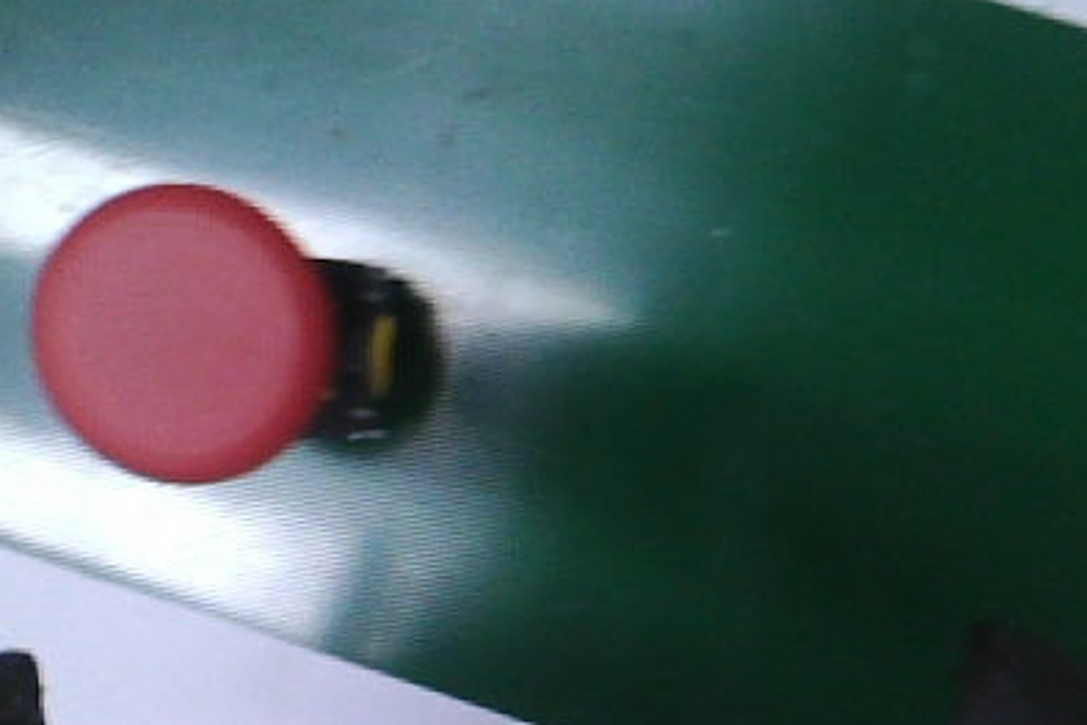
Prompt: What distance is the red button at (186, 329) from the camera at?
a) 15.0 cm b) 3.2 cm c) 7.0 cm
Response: a

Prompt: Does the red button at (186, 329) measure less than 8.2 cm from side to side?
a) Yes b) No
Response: a

